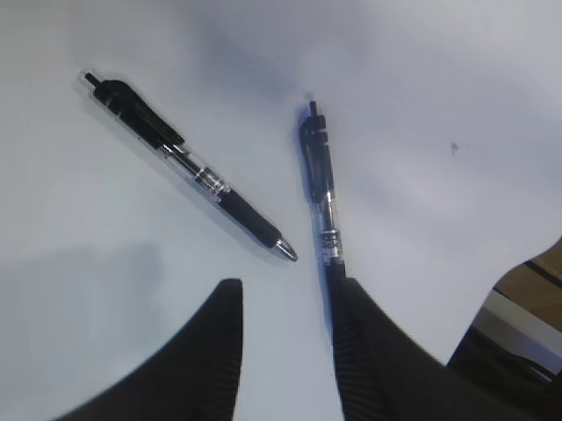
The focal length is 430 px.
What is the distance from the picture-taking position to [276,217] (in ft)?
0.82

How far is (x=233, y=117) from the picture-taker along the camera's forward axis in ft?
0.80

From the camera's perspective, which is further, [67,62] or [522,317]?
[522,317]

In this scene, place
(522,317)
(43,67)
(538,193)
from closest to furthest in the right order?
(43,67) → (538,193) → (522,317)

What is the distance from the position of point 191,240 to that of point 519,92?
0.23 m

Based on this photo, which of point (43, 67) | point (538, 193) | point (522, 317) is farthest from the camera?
point (522, 317)

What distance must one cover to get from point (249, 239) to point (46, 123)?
122 millimetres

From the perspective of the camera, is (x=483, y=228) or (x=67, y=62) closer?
(x=67, y=62)

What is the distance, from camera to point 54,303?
22.3cm

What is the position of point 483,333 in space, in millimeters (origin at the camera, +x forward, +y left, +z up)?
(658, -304, -209)

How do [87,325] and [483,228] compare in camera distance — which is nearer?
[87,325]

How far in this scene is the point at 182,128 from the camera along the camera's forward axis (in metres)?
0.24

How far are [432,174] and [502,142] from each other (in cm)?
5.4

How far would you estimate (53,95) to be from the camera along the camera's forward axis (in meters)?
0.23

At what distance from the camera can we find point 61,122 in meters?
0.23

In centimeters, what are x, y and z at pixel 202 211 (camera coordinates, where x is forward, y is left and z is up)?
(24.0, 4.4, -0.9)

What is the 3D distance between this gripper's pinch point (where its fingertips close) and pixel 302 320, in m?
0.14

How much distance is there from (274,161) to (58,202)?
0.12 meters

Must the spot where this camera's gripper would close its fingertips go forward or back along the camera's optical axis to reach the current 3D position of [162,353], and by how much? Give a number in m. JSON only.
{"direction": "back", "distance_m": 0.039}

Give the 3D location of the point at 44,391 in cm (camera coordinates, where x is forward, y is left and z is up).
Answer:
(22.1, 12.0, -10.0)

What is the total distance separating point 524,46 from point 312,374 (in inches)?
9.77

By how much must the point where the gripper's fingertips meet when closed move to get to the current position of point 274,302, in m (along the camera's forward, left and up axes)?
(0.127, 0.006, -0.029)

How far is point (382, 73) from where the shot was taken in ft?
0.86

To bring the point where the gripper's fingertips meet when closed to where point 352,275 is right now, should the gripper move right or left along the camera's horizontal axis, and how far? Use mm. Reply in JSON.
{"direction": "right", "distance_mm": 40}

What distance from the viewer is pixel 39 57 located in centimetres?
22.4

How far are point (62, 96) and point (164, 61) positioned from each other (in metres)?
0.06

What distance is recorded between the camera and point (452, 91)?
0.27 m
